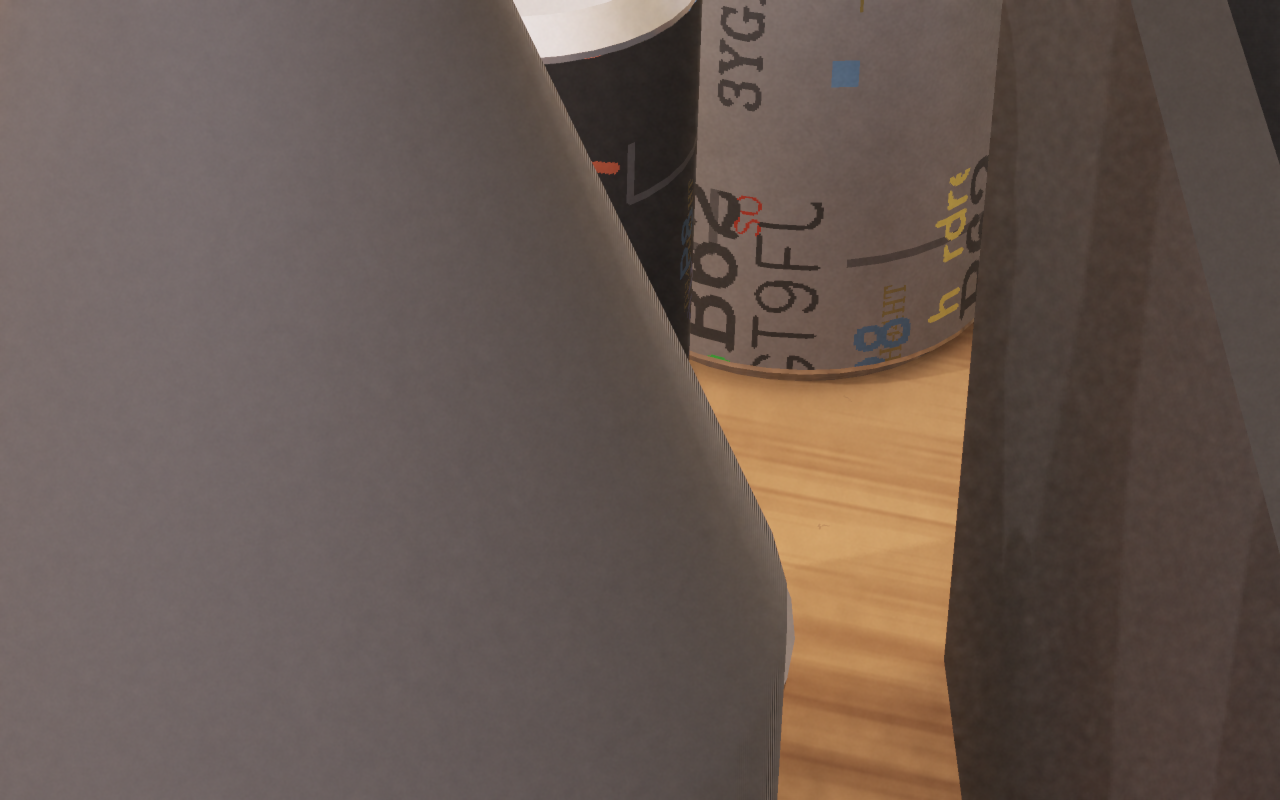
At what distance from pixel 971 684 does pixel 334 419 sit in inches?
12.10

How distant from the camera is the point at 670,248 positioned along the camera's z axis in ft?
1.577

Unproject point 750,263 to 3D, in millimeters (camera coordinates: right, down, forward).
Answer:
(19, -24, 610)

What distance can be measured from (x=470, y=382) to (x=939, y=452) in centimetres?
38.7

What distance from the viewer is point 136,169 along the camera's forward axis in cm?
22.0

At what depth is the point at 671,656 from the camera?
0.241 meters

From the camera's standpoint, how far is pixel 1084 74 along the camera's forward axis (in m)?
0.413

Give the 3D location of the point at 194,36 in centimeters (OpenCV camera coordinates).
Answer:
(-2.8, -2.2, 21.7)

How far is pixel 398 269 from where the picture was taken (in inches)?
8.80

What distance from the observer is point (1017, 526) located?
46.9 cm

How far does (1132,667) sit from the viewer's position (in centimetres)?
37.1

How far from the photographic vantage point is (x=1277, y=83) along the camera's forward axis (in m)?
0.491

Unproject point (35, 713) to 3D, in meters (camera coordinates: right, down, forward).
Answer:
(-0.039, 0.020, 0.228)

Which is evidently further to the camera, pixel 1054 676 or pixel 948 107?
pixel 948 107

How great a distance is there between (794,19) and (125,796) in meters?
0.371

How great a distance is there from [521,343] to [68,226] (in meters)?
0.030

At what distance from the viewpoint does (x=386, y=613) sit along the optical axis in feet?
0.743

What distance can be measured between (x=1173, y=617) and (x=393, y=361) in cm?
14.2

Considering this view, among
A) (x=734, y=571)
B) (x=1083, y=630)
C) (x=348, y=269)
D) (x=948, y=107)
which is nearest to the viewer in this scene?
(x=348, y=269)

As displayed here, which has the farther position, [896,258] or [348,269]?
[896,258]

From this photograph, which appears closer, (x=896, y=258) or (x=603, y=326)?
(x=603, y=326)

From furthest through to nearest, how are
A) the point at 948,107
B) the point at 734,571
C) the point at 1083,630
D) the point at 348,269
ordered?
the point at 948,107 → the point at 1083,630 → the point at 734,571 → the point at 348,269

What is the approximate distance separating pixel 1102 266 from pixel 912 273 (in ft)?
0.718
